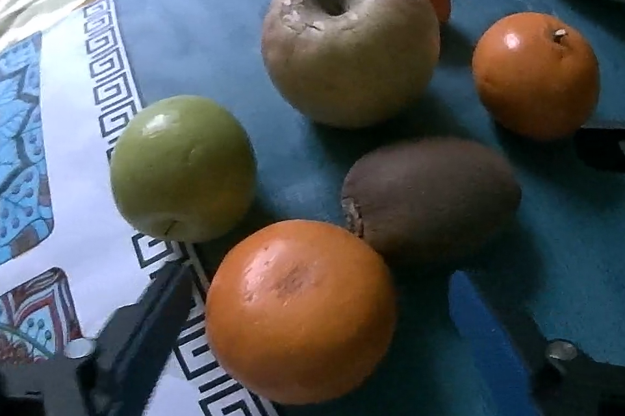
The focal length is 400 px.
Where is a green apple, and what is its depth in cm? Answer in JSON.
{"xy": [183, 167], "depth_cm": 12.1}
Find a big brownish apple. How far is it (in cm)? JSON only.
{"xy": [350, 42], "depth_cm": 13.0}
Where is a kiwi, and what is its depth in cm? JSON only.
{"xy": [430, 198], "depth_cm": 12.3}
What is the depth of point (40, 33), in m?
0.235
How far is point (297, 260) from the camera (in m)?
0.107
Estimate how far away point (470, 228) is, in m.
0.124
